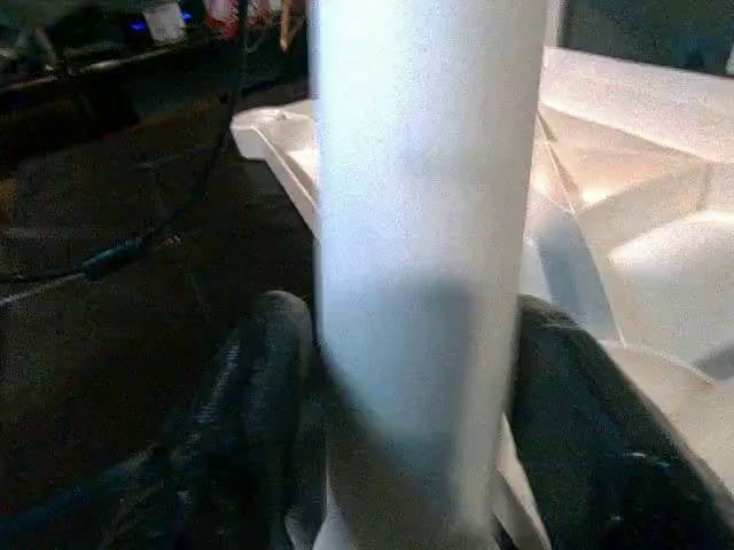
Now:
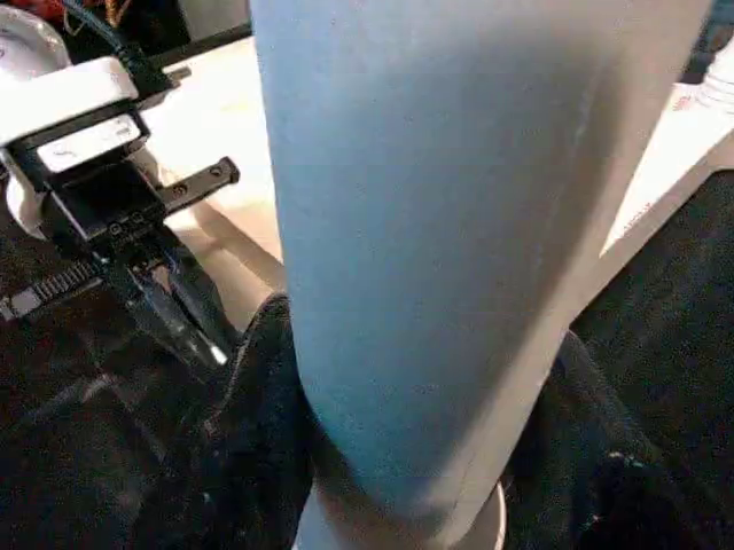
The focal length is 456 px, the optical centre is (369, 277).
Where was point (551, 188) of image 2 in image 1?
moved
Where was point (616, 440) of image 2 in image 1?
on the gripper
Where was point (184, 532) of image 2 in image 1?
on the gripper
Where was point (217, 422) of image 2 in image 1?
on the gripper
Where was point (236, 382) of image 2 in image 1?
on the gripper
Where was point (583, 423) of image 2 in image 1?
on the gripper
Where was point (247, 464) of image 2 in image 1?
on the gripper
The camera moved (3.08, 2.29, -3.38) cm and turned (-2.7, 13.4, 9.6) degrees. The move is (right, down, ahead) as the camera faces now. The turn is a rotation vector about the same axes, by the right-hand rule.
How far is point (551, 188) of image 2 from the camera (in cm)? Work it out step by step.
In image 1: it moved, so can't triangulate
Depth ≈ 4.6 cm
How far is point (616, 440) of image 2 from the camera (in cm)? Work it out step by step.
In image 1: it moves with the camera, so can't triangulate
Depth ≈ 6.0 cm
